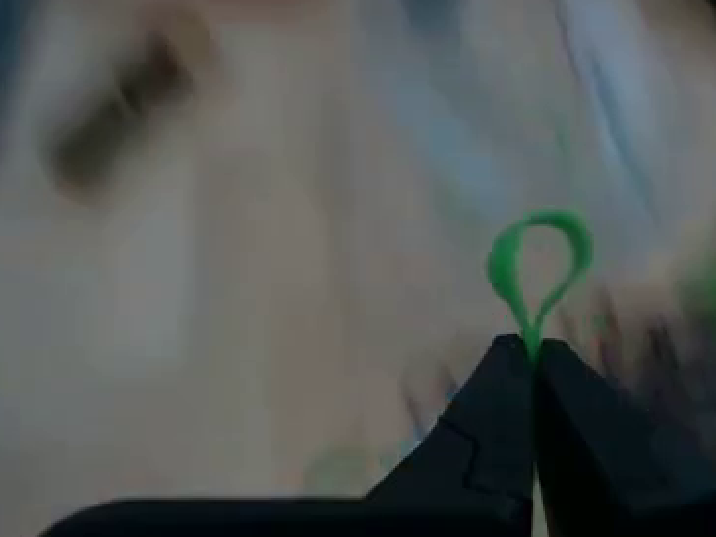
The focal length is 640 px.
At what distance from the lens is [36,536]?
290 millimetres

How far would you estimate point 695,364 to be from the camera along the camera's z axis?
0.290 metres

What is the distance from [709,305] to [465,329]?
0.422 feet

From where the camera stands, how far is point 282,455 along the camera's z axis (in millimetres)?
296

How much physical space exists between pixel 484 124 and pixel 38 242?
0.844 feet

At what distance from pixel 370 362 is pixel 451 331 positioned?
0.043 metres

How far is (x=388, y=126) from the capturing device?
0.393m

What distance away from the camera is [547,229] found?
34.4cm

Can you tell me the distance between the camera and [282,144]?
39.2cm

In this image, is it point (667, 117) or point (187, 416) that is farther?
point (667, 117)

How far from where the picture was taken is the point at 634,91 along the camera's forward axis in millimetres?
392

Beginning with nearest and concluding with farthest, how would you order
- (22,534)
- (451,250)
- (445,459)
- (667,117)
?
(445,459), (22,534), (451,250), (667,117)

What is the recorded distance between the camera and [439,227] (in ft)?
1.151

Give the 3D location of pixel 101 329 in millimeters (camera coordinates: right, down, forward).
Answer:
(-124, 30, 339)

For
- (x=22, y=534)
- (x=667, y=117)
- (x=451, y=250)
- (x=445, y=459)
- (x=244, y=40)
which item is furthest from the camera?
(x=244, y=40)

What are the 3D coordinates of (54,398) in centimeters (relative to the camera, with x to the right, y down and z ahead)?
(-13.8, 6.0, 32.2)

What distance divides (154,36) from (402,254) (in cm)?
23.5

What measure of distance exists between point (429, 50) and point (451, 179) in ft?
0.367

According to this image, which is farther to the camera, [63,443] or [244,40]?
[244,40]

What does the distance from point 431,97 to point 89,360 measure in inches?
9.54

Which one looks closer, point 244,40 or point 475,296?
point 475,296

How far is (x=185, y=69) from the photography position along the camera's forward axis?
1.389ft

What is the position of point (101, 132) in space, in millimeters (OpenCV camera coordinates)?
(-144, -78, 395)
